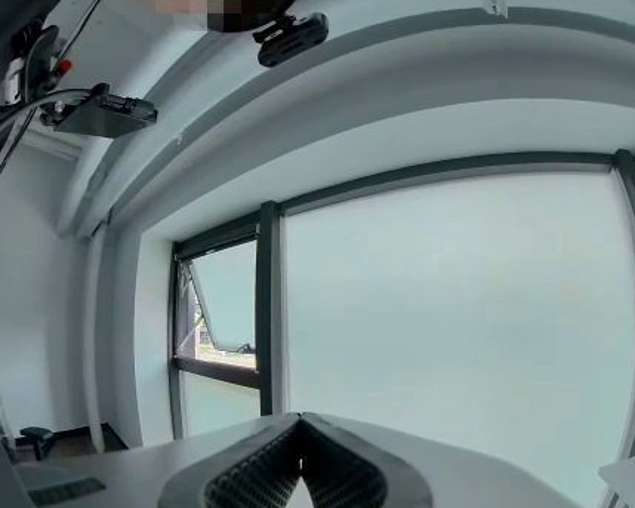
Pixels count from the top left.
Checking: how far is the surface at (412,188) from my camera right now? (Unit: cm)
82 cm
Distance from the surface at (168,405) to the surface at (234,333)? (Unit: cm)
84 cm
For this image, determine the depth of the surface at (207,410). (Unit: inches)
42 in
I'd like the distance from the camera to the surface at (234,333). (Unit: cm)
110 cm
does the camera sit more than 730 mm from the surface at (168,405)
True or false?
true
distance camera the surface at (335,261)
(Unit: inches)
36 in
